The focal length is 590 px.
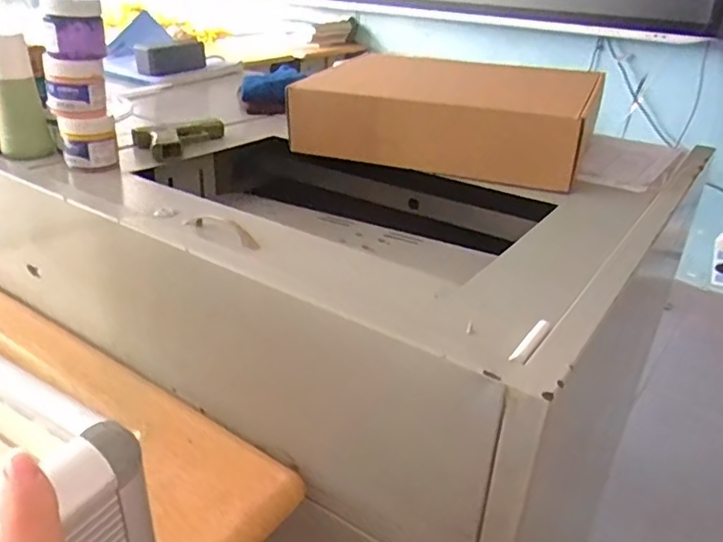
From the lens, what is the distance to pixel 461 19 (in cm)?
202.7

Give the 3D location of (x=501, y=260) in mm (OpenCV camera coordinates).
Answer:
(115, -8, 480)

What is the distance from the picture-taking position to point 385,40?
89.42 inches

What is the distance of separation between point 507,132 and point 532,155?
37 millimetres

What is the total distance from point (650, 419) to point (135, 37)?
57.33 inches

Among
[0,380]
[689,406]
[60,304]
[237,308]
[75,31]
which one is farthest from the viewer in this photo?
[689,406]

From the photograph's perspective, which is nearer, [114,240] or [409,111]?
[114,240]

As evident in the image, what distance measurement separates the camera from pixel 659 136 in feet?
5.739

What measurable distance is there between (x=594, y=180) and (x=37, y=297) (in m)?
0.634

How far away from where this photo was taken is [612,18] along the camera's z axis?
166.2 centimetres

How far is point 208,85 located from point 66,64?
577 millimetres

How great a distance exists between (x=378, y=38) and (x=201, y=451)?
2059 mm

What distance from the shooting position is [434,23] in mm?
2101

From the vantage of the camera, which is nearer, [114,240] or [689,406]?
[114,240]

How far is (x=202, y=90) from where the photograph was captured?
44.37 inches

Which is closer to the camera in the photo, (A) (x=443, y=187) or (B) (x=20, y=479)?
(B) (x=20, y=479)

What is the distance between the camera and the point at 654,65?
165.2 cm

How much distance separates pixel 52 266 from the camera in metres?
0.598

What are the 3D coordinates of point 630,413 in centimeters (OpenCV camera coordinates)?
(67.5, 35.8, 147.2)

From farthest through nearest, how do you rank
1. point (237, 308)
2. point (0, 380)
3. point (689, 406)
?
point (689, 406), point (237, 308), point (0, 380)

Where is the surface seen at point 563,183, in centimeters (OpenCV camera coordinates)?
(21.4, -9.2, 62.2)

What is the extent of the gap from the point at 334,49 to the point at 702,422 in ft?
5.232

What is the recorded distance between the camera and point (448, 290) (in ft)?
1.423
